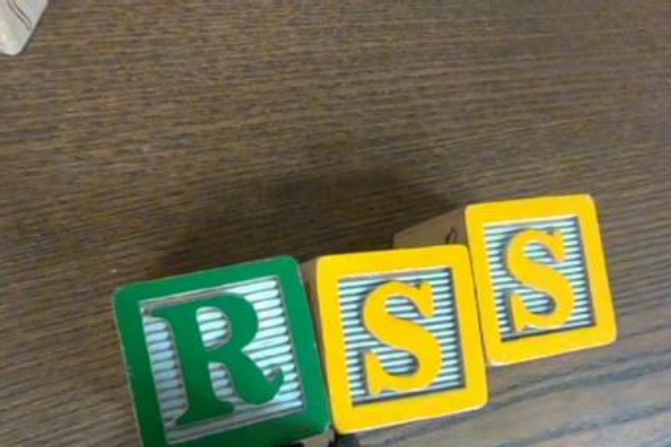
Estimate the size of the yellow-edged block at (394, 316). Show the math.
True size ≈ 2.9 cm
Edges: (384, 253), (412, 419)
Size in pixels = √((412 - 384)² + (419 - 253)²) = 168 px
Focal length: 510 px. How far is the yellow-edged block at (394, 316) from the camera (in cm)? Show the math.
Depth = focal length · true size / size in pixels = 510 · 2.9 / 168 = 8.8 cm
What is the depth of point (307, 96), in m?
0.12
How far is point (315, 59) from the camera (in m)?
0.12
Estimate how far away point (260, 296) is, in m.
0.08
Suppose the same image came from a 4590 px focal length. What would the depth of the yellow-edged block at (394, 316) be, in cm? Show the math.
Depth = focal length · true size / size in pixels = 4590 · 2.9 / 168 = 79.2 cm
